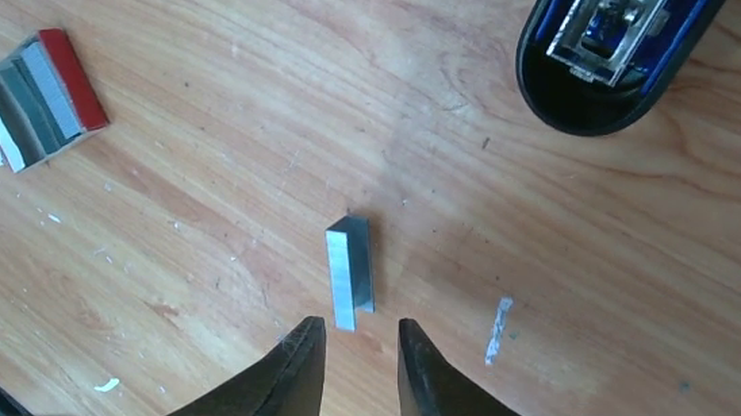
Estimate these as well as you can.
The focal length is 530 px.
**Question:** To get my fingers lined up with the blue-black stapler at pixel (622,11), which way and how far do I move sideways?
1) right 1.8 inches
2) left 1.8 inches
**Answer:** 1) right 1.8 inches

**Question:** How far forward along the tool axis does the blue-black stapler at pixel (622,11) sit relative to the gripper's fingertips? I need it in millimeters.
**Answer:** 6 millimeters

